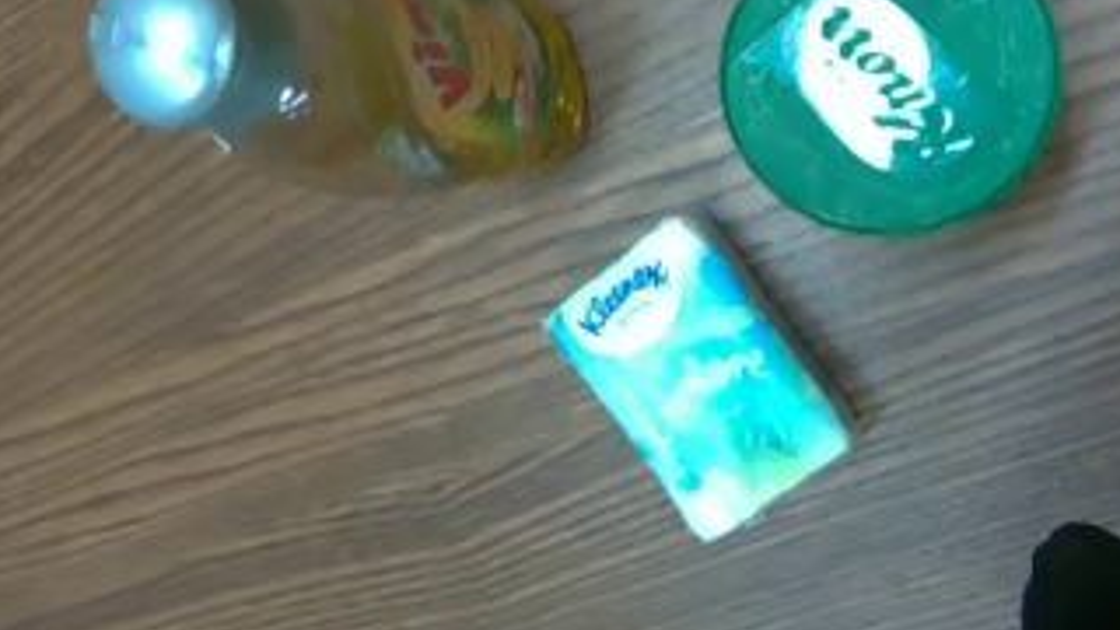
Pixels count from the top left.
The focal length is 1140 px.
With the packet seen at x=670, y=337 as the reference, the lid seen at x=894, y=50 lies to the right in the picture.
The way the lid seen at x=894, y=50 must go, vertically in the frame, to land at the packet seen at x=670, y=337 is down.
The packet seen at x=670, y=337 is placed, relative to the bottle seen at x=372, y=68, to the right in this shot.
